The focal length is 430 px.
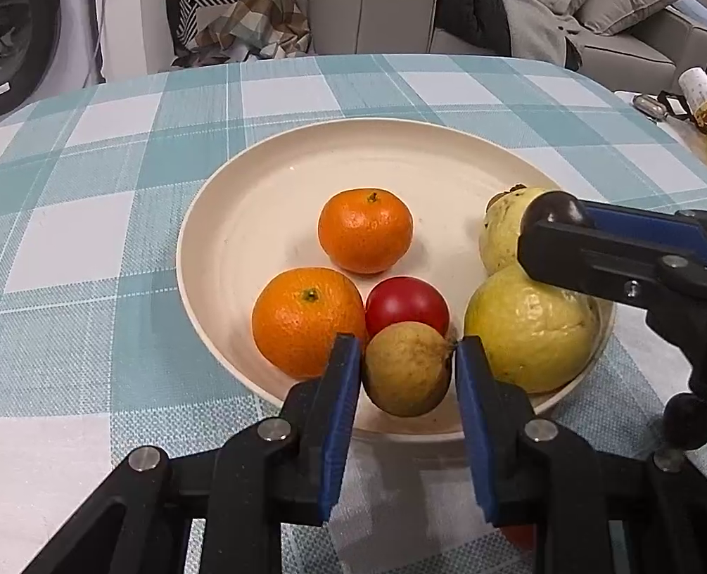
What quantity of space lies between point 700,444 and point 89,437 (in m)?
0.261

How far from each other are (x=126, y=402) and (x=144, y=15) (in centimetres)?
146.7

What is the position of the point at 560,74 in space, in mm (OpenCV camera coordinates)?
(254, -263, 446)

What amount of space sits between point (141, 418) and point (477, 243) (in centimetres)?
18.9

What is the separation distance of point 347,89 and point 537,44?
2.997 ft

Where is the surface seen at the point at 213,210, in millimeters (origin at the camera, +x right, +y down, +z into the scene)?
(-74, -38, 216)

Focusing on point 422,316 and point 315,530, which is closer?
point 315,530

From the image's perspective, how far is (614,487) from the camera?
0.200ft

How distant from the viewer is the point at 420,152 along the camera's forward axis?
259 mm

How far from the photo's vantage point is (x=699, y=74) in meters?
0.568

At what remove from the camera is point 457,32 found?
3.141 feet

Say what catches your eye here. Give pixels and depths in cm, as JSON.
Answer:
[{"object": "red fruit", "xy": [407, 306], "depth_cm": 16.6}, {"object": "brown round fruit", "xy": [407, 371], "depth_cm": 12.2}, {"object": "tablecloth", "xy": [68, 231], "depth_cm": 23.2}, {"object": "cream plate", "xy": [251, 209], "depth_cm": 23.4}, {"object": "sofa", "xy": [625, 59], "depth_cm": 102.0}]

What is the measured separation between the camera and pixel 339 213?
195 mm

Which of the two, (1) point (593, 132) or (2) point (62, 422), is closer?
(2) point (62, 422)

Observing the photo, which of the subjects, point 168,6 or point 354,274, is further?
point 168,6

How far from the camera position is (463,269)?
21.7 centimetres

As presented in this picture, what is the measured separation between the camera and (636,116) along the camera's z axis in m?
0.392

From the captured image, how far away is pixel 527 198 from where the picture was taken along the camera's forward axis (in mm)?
181
